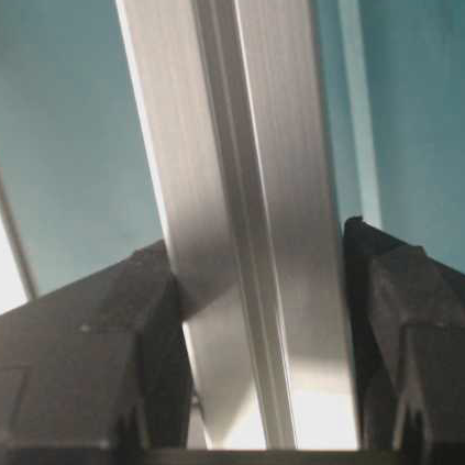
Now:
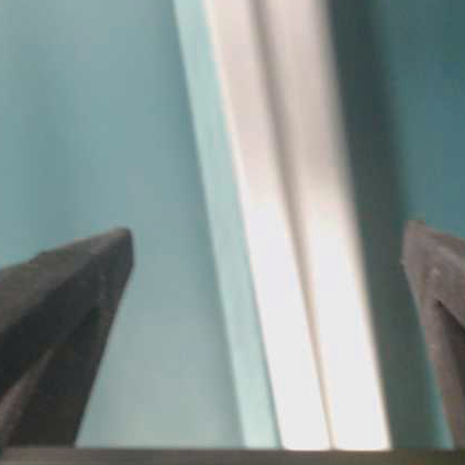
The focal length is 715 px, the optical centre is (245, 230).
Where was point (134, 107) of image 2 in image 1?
out of view
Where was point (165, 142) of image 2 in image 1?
out of view
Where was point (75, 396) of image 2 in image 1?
on the gripper
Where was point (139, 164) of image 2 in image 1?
out of view
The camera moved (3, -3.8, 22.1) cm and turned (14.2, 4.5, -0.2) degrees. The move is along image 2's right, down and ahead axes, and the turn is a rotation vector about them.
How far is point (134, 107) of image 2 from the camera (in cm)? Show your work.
Match in image 1: out of view, so can't triangulate
Estimated depth ≈ 25.5 cm
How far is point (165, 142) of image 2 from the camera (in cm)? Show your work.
Match in image 1: out of view, so can't triangulate
Estimated depth ≈ 25.6 cm
